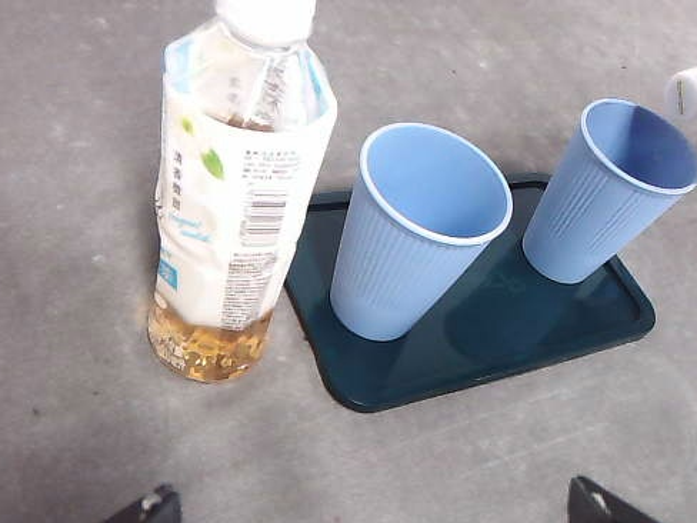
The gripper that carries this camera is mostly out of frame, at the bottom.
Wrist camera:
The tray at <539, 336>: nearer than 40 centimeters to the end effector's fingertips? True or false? True.
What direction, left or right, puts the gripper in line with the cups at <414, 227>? Right.
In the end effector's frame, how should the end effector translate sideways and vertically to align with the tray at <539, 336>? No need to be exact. Right 11 centimeters, then down 8 centimeters.
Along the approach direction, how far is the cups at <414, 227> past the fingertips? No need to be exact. 20 centimeters.
